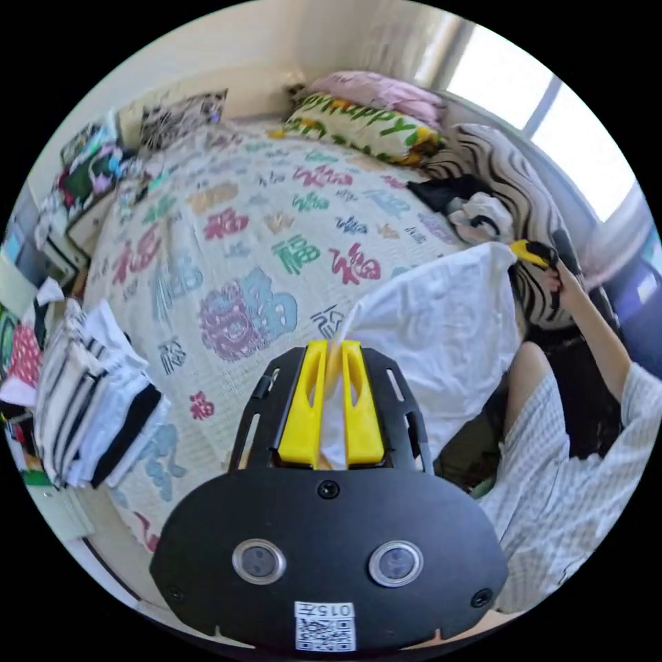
**Question:** From the camera, how far is the bed at x=227, y=227? (Unit: inches) Leave out the unit.
**Answer:** 14.7

**Question:** Could you check which is nearer to the camera, the surface at x=248, y=360 or the surface at x=342, y=198?
**Answer:** surface at x=248, y=360

**Question:** I want the depth gap: how far behind the surface at x=241, y=303 is the surface at x=249, y=179? (Unit: inches) Leave out the unit.
**Answer:** 5.5

**Question:** Camera-wise, the surface at x=197, y=189 or the surface at x=352, y=287, which is closer?
**Answer:** surface at x=352, y=287

**Question:** Give me the range from the camera to the surface at x=409, y=254. (Unit: inches) Leave out the unit.
**Answer:** 16.9

**Question:** How distant is the bed at x=227, y=227 from the surface at x=197, y=189? (Unit: inches) Leave out the unit.
**Answer:** 11.9

